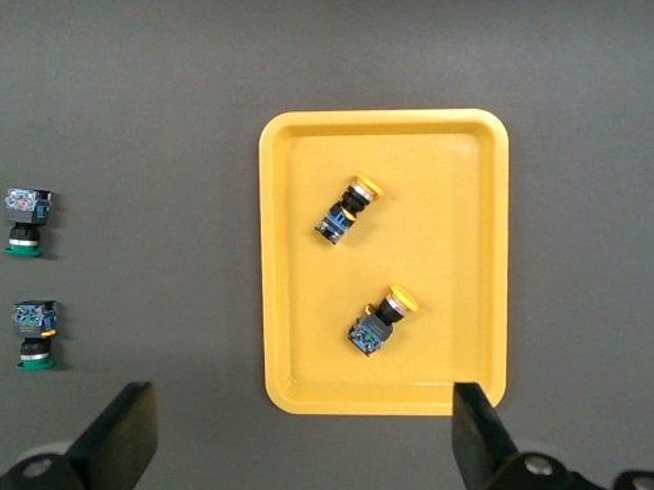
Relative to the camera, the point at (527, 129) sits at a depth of 21.7in.
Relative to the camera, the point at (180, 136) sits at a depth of 22.6in.
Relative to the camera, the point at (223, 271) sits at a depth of 23.3in.
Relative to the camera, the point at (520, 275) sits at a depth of 22.5in.
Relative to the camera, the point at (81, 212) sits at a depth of 23.3in.
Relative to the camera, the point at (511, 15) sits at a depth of 21.1in.
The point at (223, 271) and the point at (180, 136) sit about 6.4in from each other.
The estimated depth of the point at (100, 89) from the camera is 22.6in.
